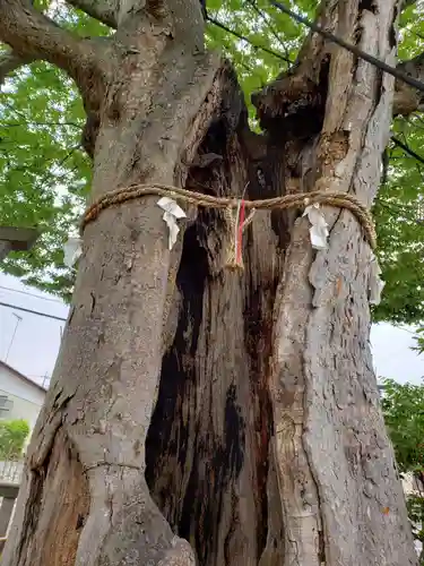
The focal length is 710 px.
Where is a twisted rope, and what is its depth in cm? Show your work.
Pixel: (235, 206)
Opposite edges: (95, 202), (369, 213)
Span in the image = √((369 − 95)² + (213 − 202)²) = 274 px
Physical span ≈ 131.6 cm
Depth = focal length × physical span ÷ span in the image = 710 × 131.6 ÷ 274 = 341.0 cm
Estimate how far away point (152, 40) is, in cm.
417.0
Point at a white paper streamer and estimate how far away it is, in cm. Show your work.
Pixel: (171, 217)
Opposite edges: (169, 197), (173, 246)
Span in the image = √((173 − 169)² + (246 − 197)²) = 49 px
Physical span ≈ 23.4 cm
Depth = focal length × physical span ÷ span in the image = 710 × 23.4 ÷ 49 = 339.1 cm
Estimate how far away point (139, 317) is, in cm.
314.2
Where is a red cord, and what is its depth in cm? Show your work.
Pixel: (241, 231)
Opposite edges: (239, 263), (242, 200)
Span in the image = √((242 − 239)² + (263 − 200)²) = 63 px
Physical span ≈ 30.3 cm
Depth = focal length × physical span ÷ span in the image = 710 × 30.3 ÷ 63 = 341.5 cm
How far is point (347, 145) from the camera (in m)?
3.640
